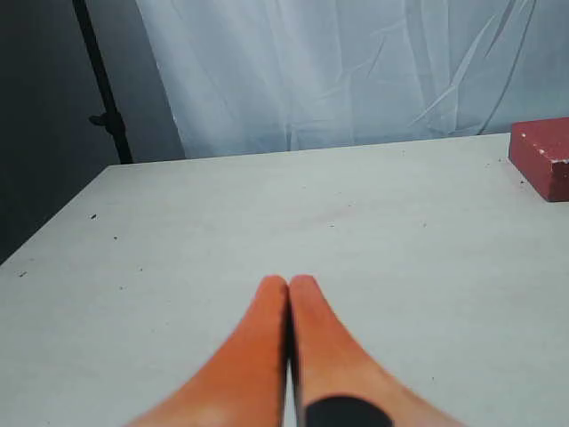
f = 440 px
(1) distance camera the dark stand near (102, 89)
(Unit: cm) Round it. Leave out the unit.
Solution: 73
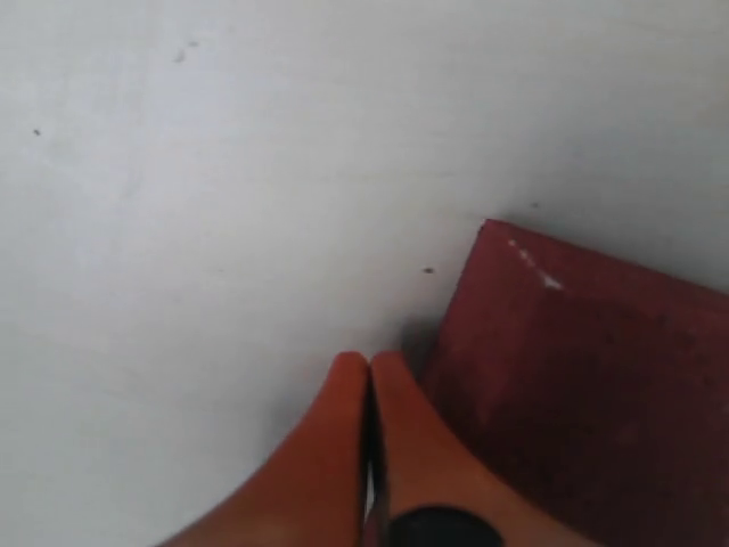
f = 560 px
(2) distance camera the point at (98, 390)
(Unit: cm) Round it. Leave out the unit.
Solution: 14
